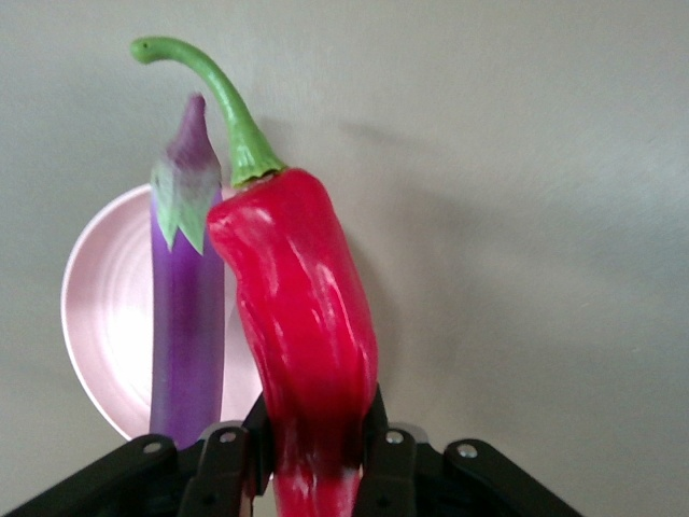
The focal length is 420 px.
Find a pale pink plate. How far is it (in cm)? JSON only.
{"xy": [102, 312], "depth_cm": 27.4}
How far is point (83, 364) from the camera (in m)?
0.27
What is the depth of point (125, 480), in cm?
9.6
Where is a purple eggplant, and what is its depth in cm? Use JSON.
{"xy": [190, 323], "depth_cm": 21.8}
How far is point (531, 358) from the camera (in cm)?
25.4
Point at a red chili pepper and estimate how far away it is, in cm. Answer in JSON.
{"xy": [307, 312], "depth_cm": 11.7}
